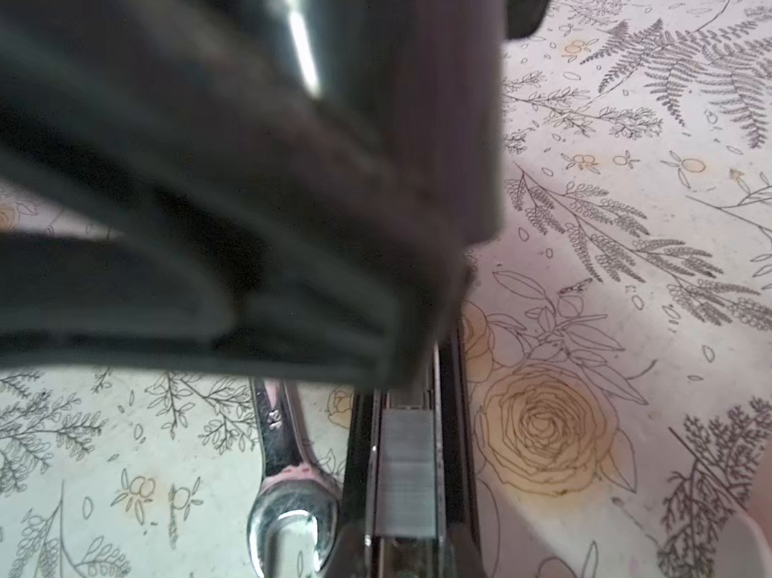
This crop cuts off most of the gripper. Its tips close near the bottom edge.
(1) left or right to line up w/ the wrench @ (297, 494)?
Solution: left
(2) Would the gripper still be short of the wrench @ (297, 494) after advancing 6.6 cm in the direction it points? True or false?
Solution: false
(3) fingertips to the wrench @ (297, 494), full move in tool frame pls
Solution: left: 2.9 cm, down: 2.1 cm and forward: 3.1 cm
